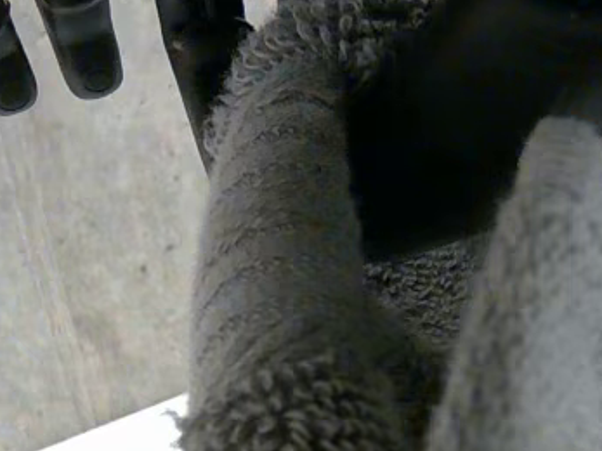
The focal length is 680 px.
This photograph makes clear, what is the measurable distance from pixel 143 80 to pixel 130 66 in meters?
0.019

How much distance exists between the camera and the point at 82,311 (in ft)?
2.354

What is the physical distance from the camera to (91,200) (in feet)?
2.388

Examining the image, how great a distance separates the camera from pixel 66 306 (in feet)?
2.328

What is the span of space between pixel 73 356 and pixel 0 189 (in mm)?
186

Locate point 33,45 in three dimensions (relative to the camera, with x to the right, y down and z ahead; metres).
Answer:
(-0.270, -0.180, 0.701)

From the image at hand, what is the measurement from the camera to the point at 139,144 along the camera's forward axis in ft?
2.492

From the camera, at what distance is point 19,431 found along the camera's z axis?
67.8 cm

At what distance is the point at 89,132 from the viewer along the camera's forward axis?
0.730 metres

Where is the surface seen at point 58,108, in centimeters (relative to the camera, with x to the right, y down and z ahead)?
(-25.1, -12.0, 71.3)

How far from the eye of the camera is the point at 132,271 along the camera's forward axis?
2.462ft

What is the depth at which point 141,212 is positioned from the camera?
2.487 ft

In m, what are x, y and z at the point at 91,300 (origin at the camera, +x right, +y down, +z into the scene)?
(-0.225, 0.081, 0.724)

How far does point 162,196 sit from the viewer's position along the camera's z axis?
77.2 centimetres
